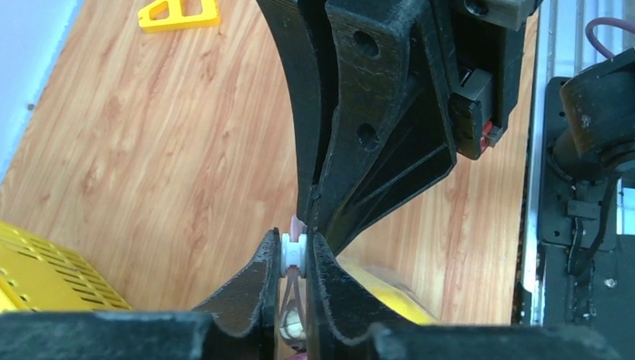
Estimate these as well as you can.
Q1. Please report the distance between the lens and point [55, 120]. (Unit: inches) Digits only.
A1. 23.1

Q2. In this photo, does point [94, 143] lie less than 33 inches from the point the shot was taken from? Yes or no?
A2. Yes

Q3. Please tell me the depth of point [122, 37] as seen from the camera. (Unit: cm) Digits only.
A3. 62.0

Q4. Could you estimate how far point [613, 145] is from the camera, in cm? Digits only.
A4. 33.4

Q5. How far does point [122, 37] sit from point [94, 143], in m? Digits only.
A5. 0.185

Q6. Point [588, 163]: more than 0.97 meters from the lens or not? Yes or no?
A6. No

